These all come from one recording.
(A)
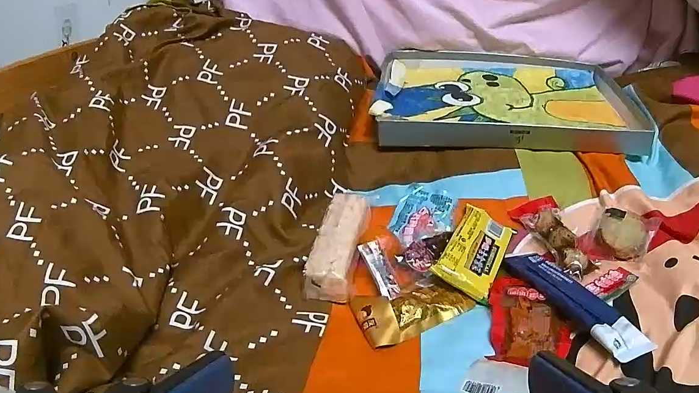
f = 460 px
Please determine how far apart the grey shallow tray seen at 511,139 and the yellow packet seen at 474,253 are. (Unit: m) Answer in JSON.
{"answer_m": 0.181}

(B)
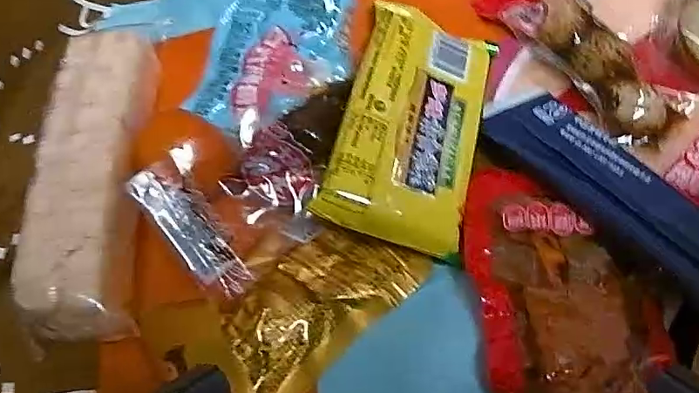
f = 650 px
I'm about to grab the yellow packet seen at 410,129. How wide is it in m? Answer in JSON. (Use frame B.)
{"answer_m": 0.050}

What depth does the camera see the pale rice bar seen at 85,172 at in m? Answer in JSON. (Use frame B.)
{"answer_m": 0.193}

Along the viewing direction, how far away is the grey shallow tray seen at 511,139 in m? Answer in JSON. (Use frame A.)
{"answer_m": 0.503}

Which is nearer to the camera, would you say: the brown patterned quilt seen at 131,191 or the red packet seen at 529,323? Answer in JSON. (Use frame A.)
{"answer": "red packet"}

